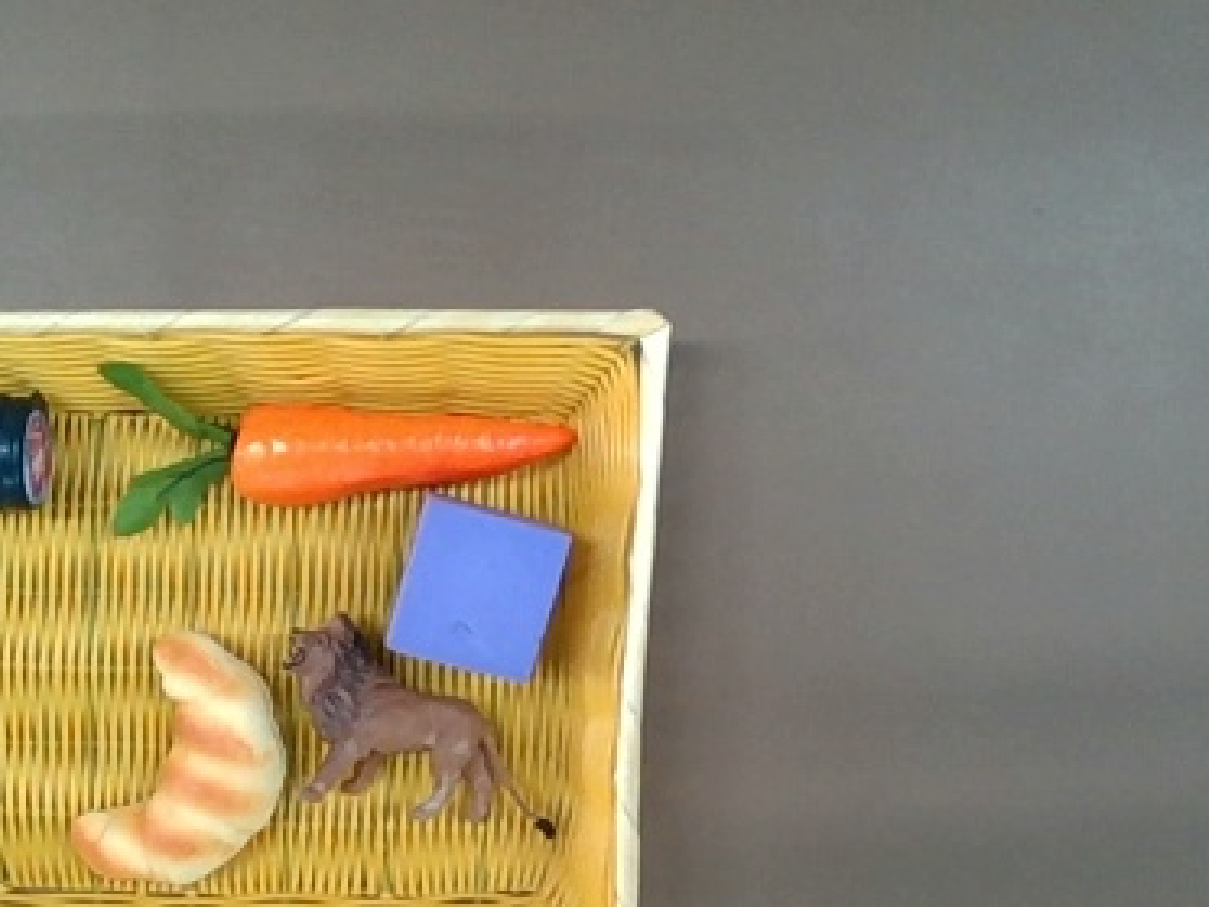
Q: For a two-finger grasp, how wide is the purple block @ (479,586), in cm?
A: I'd estimate 6.0cm.
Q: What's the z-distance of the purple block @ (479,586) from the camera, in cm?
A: Maybe 49.5cm.
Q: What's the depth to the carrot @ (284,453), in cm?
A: The camera is 51.4cm from the carrot @ (284,453).
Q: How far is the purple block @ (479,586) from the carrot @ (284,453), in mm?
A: Straight line: 99mm.
